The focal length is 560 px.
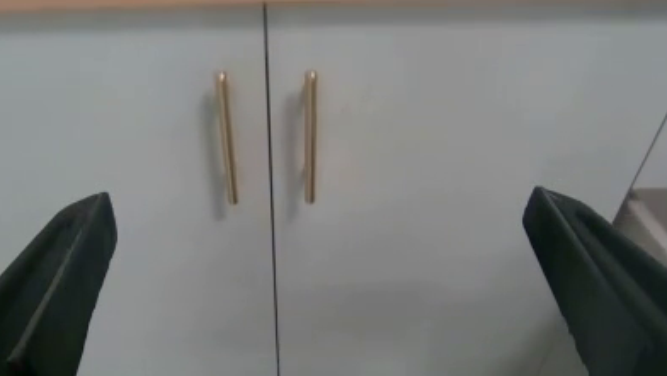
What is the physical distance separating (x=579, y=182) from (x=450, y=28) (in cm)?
26.9

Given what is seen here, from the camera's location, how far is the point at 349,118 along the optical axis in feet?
1.893

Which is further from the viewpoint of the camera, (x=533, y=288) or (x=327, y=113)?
(x=533, y=288)

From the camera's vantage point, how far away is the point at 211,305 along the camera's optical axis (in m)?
0.734

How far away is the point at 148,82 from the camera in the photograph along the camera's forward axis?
0.520 meters

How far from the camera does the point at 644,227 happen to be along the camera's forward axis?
69.3 centimetres

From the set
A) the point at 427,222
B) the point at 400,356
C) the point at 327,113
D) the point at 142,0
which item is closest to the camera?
the point at 142,0

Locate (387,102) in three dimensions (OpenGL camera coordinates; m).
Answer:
(0.051, 0.084, -0.571)

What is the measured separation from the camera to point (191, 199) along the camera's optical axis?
615mm

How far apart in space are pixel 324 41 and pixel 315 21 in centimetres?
2.1

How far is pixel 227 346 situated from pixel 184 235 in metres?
0.232

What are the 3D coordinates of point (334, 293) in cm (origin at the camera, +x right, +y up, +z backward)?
(-0.1, -14.3, -75.1)

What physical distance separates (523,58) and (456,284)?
329 millimetres

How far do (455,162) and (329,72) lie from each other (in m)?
0.183

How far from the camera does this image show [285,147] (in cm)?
59.1

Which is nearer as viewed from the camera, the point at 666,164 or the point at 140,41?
the point at 140,41

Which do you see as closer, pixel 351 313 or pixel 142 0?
pixel 142 0

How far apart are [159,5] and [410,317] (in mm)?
540

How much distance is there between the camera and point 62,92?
513 millimetres

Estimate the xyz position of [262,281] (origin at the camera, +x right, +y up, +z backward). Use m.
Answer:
(-0.094, -0.122, -0.718)

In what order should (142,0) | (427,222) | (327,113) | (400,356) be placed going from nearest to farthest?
(142,0), (327,113), (427,222), (400,356)

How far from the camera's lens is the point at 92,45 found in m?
0.490

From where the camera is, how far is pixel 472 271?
2.474 feet
